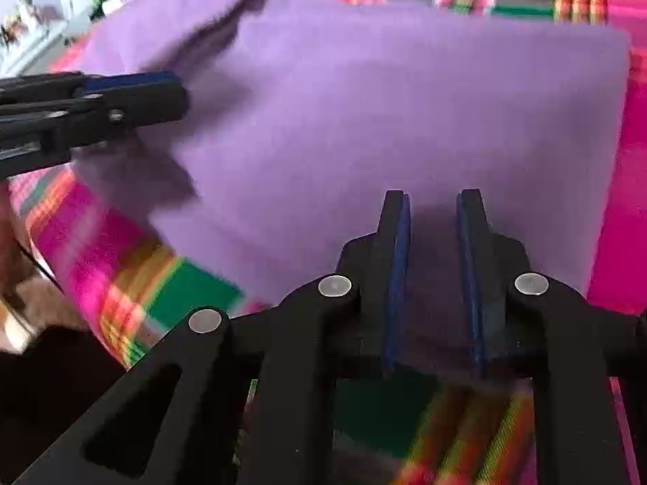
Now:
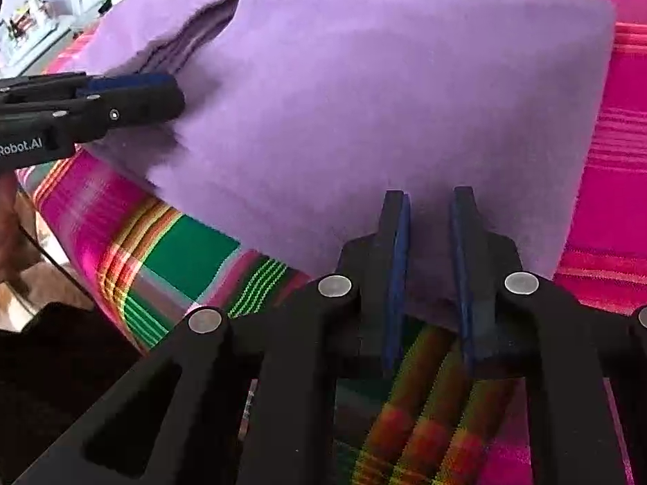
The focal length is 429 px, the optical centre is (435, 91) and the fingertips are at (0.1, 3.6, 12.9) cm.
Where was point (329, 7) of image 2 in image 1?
[329, 33]
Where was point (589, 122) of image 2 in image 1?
[607, 165]
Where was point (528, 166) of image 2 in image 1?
[543, 218]
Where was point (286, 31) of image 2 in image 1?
[285, 59]
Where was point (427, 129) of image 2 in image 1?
[436, 171]
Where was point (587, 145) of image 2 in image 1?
[603, 191]
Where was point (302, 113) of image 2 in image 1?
[304, 148]
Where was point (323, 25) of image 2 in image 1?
[325, 53]
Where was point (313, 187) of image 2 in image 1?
[317, 232]
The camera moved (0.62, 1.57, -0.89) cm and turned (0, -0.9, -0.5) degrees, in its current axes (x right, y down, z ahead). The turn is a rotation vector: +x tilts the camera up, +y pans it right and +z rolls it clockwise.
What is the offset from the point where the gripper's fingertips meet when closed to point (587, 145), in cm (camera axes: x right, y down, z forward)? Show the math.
Same point in image 1: (603, 191)
Lens distortion: too large to triangulate
Depth ≈ 14.4 cm
Right of the camera ≈ 5.4 cm
Down from the camera ≈ 1.9 cm
Offset = (right, down, depth) - fingertips = (5.4, 1.9, 14.4) - (0.1, 3.6, 12.9) = (5.3, -1.7, 1.5) cm
Is that point where the fingertips would close? no
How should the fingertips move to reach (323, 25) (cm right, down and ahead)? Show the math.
Same point in image 1: (325, 53)
Lens distortion: too large to triangulate
Depth ≈ 21.1 cm
Right of the camera ≈ -5.7 cm
Down from the camera ≈ -3.4 cm
Offset = (right, down, depth) - fingertips = (-5.7, -3.4, 21.1) - (0.1, 3.6, 12.9) = (-5.8, -7.0, 8.2) cm
Is that point where the fingertips would close? no
